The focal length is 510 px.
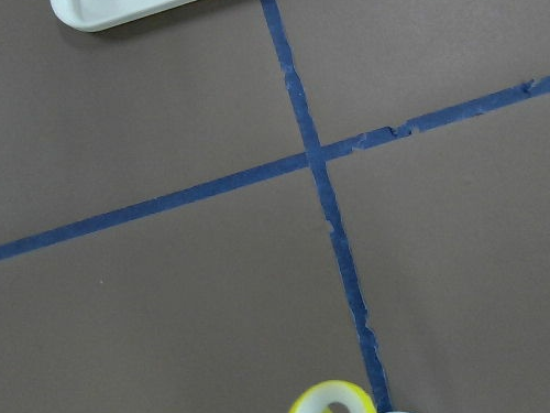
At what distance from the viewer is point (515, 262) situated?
10.86 inches

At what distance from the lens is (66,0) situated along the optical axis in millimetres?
364

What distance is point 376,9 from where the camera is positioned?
318 mm

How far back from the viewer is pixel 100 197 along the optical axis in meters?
0.336

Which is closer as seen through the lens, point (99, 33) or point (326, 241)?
point (326, 241)

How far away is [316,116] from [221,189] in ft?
0.246

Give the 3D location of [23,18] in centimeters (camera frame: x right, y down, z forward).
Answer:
(-18.7, -14.0, 37.6)

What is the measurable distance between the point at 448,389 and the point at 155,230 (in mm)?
193

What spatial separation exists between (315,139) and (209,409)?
17.0 centimetres

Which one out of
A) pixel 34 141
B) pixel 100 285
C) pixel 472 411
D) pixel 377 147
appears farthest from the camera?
pixel 34 141

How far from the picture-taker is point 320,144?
12.21 inches

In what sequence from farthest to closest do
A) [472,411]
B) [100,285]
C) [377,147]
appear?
[100,285]
[377,147]
[472,411]

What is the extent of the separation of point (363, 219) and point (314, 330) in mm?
70

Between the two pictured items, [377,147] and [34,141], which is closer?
[377,147]

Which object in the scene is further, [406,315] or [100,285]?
[100,285]

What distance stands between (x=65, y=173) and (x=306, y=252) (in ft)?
0.566

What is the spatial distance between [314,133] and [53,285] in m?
0.193

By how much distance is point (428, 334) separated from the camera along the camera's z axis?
0.916 ft

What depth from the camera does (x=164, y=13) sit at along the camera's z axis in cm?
35.1

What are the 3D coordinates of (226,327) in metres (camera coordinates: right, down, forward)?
(-0.029, 0.071, 0.304)

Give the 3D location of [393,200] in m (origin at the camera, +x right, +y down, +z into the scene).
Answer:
(0.069, -0.003, 0.295)

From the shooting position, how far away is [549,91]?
287 millimetres

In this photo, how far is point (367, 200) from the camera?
0.298m
